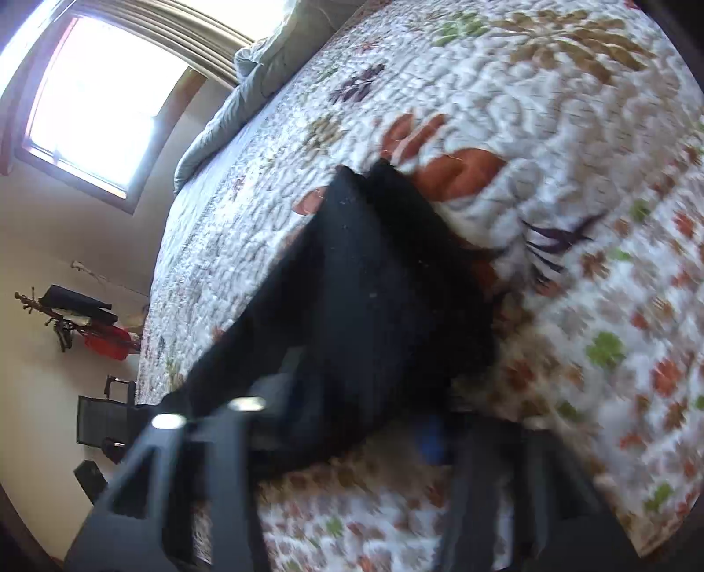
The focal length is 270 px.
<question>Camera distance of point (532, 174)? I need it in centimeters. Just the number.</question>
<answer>8.5</answer>
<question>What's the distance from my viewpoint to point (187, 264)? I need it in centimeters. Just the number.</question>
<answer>43.6</answer>
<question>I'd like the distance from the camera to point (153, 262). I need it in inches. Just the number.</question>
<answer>81.0</answer>
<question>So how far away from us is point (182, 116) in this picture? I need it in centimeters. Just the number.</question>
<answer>135.5</answer>
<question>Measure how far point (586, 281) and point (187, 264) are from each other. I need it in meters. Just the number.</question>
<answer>0.539</answer>
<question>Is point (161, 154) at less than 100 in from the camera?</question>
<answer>Yep.</answer>
